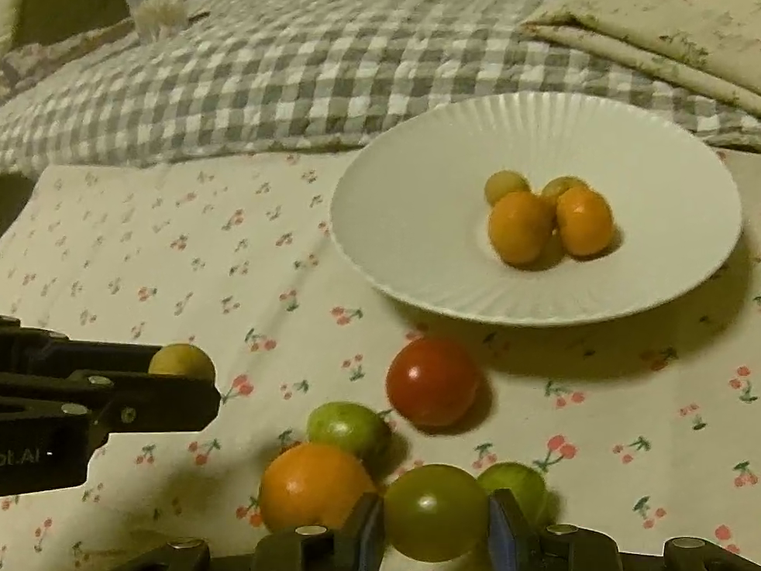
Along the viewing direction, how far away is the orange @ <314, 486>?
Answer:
19.2 cm
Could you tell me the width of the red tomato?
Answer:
3.7 cm
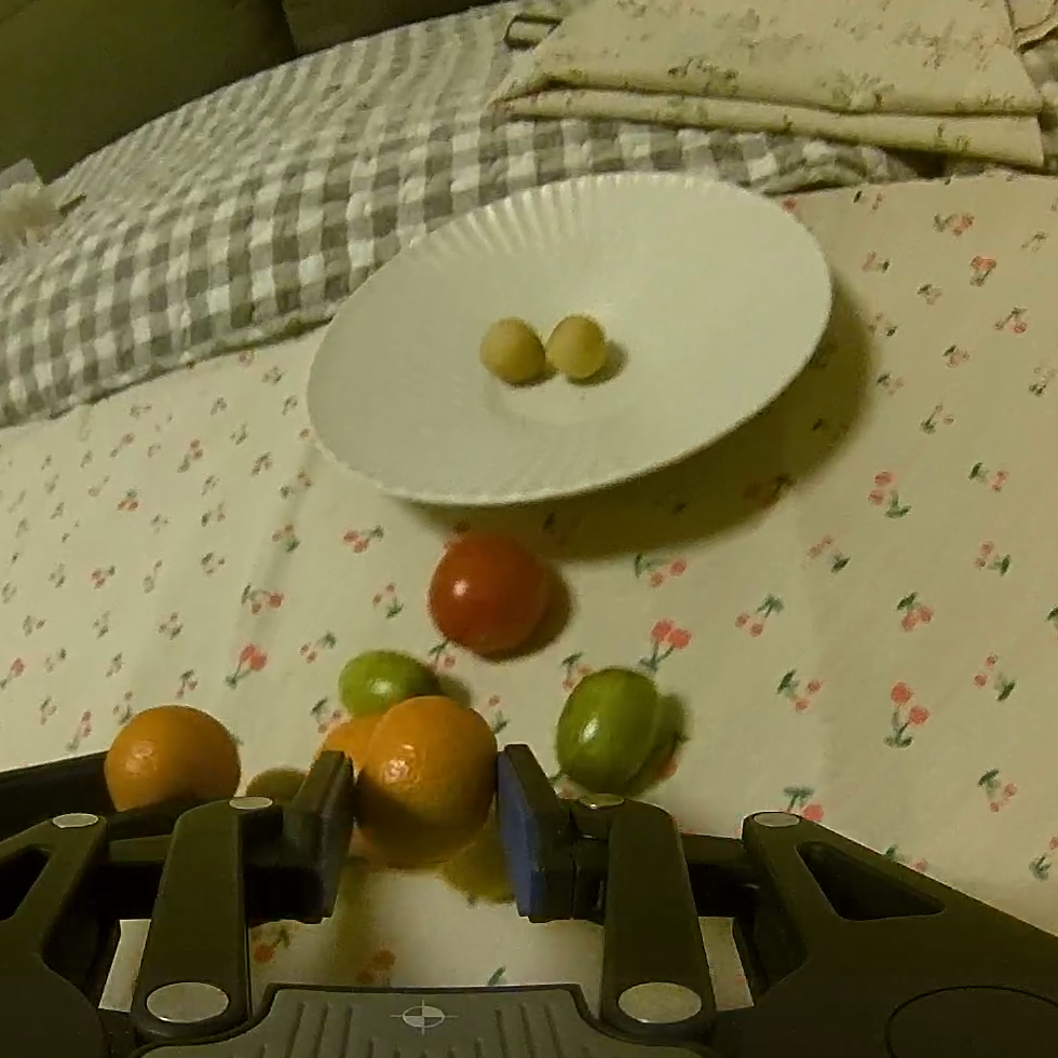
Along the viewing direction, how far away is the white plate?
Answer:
30.2 cm
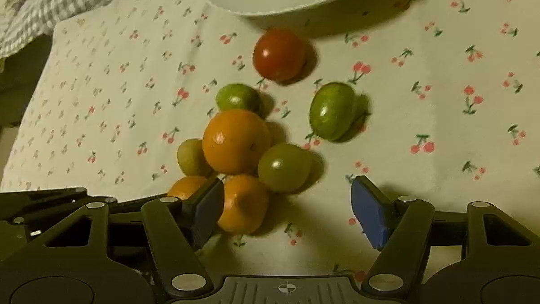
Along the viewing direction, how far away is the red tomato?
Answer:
22.6 cm
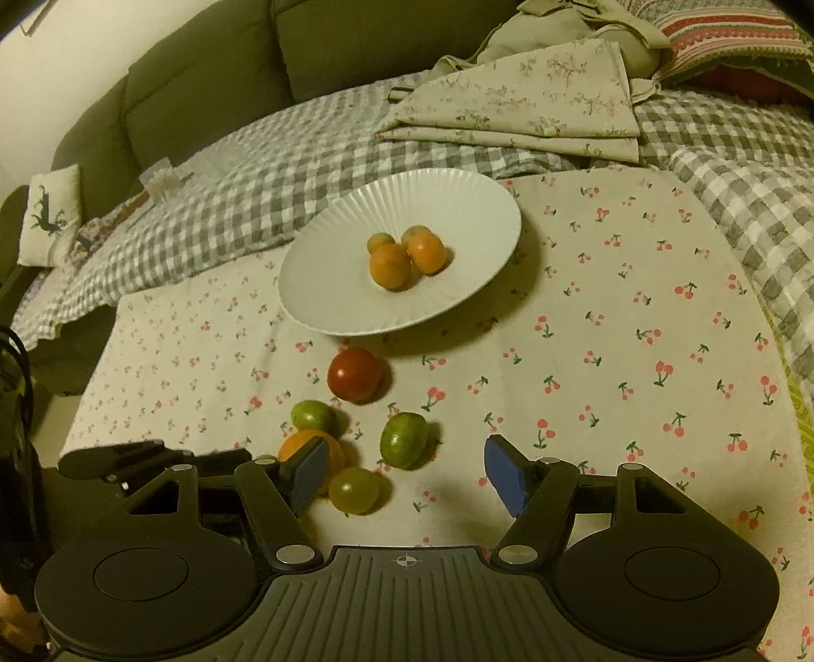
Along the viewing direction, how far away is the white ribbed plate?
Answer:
32.2 cm
